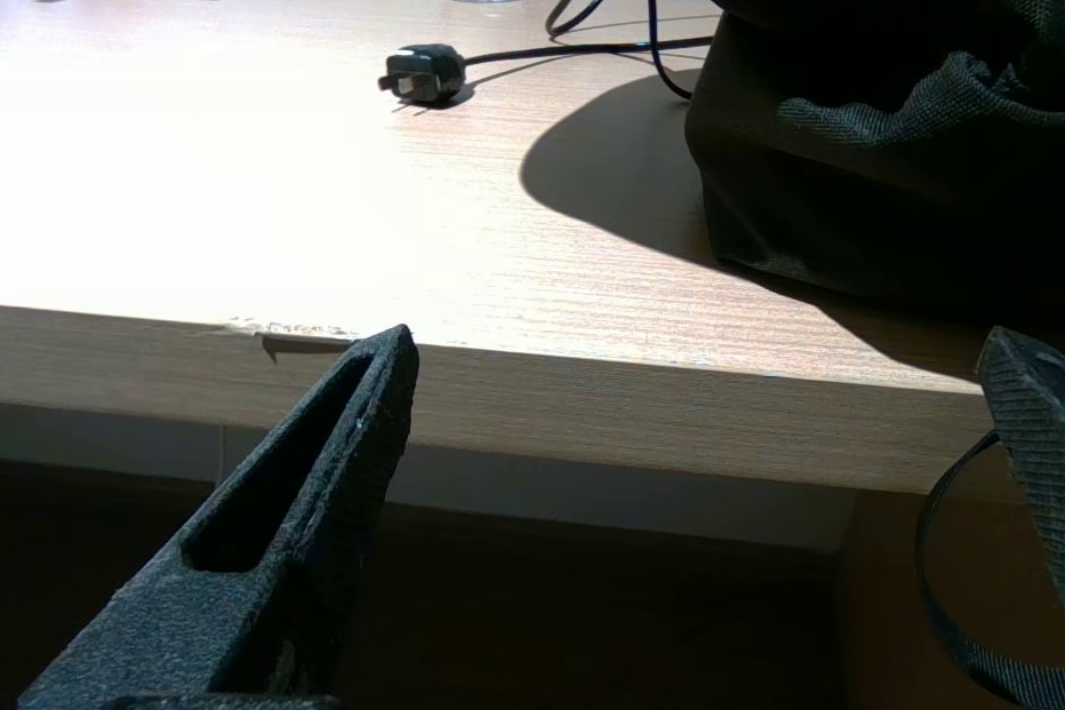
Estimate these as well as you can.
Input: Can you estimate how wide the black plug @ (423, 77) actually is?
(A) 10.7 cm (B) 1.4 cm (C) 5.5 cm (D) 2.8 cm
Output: D
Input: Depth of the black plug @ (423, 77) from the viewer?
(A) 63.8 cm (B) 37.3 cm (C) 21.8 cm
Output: B
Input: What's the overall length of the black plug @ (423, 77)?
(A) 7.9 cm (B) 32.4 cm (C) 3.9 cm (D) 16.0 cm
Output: C
